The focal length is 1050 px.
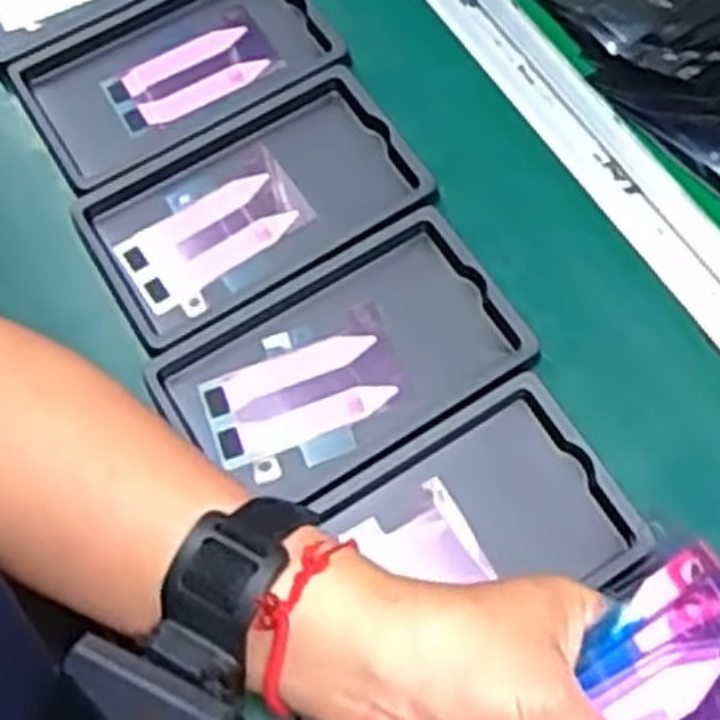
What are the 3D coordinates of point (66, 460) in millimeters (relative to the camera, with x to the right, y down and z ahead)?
(-106, 36, 390)

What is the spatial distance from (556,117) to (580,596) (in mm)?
271

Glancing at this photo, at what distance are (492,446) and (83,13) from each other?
320mm

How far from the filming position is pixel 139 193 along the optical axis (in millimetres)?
520

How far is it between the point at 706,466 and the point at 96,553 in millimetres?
266

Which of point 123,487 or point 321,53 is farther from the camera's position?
point 321,53

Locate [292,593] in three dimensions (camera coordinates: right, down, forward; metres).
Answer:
(-0.022, 0.077, 0.367)

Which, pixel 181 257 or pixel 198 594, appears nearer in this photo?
pixel 198 594

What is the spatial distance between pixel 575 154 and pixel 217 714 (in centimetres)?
32.9

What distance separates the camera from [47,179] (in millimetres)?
519

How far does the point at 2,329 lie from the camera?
426 mm

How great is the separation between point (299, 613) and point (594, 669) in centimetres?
10.5

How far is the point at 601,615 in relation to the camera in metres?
0.381

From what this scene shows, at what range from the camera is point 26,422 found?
0.399 m

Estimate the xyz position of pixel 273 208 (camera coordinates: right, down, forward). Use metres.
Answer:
(-0.043, -0.076, 0.520)

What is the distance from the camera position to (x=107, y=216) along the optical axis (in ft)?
1.686

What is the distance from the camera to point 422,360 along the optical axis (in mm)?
487

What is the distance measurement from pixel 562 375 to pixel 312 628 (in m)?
0.188

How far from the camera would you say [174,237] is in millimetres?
517

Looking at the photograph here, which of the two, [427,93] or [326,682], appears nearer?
[326,682]

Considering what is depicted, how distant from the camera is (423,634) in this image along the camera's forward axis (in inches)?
13.95
